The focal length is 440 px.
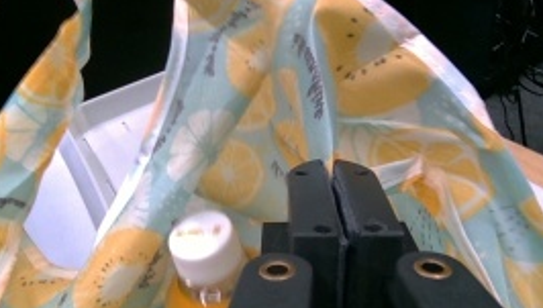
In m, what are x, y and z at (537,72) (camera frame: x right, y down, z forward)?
(1.098, -0.337, 1.779)

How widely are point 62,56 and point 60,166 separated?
363 mm

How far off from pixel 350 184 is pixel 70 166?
21.11 inches

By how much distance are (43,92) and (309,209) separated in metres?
0.206

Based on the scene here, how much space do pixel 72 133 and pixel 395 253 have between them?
23.28 inches

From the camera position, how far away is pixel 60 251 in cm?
44.4

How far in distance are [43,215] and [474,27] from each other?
1552 millimetres

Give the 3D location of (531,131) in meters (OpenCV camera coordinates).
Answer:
(0.909, -0.079, 1.504)

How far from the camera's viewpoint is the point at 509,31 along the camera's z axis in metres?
1.675

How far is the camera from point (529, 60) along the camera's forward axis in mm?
1757

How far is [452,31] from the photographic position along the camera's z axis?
162.3 cm

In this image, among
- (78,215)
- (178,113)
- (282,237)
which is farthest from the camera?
(78,215)

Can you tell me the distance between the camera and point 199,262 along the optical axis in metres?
0.189

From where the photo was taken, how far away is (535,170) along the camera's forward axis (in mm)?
441

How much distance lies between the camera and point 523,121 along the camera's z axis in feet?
5.105

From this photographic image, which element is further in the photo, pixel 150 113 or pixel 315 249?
pixel 150 113

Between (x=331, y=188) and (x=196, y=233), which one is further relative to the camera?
(x=196, y=233)

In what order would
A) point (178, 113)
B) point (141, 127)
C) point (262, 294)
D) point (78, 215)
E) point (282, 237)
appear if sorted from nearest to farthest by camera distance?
point (262, 294) → point (282, 237) → point (178, 113) → point (78, 215) → point (141, 127)

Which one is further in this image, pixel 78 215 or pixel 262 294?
pixel 78 215

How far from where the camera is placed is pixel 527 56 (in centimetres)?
175.2

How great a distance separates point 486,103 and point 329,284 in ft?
5.945

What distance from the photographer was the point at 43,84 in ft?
0.791

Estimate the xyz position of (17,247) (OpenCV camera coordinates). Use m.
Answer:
(-0.135, 0.050, 0.240)
